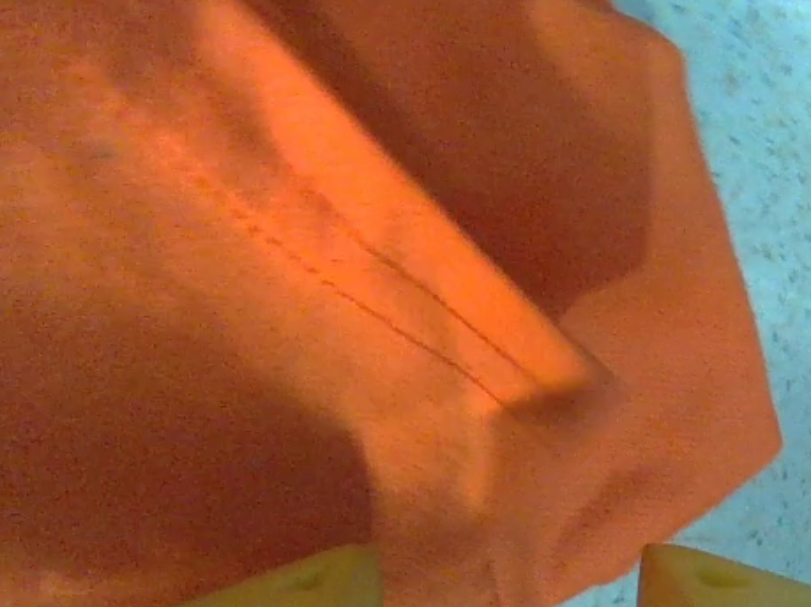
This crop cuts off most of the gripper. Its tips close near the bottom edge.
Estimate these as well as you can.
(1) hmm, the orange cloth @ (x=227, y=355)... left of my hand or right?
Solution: left
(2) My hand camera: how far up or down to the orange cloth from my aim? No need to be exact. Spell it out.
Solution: up three centimetres
